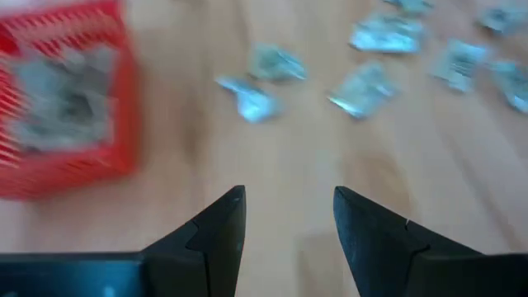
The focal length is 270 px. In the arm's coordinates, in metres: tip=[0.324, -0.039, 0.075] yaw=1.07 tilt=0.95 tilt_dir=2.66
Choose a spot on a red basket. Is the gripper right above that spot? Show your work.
Red basket: at (83, 25)
Going straight down, the gripper lands at: (285, 244)
Error right in the picture ≈ -0.164 m
Error up in the picture ≈ 0.167 m
Picture right, in the arm's axes = (cos(yaw), sin(yaw)) = (cos(1.07), sin(1.07)) = (0.480, 0.877)
Picture up, in the arm's axes = (-sin(yaw), cos(yaw)) = (-0.877, 0.480)
Move = error right × picture right + error up × picture up = -0.164 × (0.480, 0.877) + 0.167 × (-0.877, 0.480) = (-0.225, -0.064) m
Goal = tip + move = (0.324, -0.039) + (-0.225, -0.064) = (0.099, -0.103) m
Distance to move = √((-0.225)² + (-0.064)²) = 0.234 m
Lined up (within 0.02 m)? 0.234 ≥ 0.02, so no
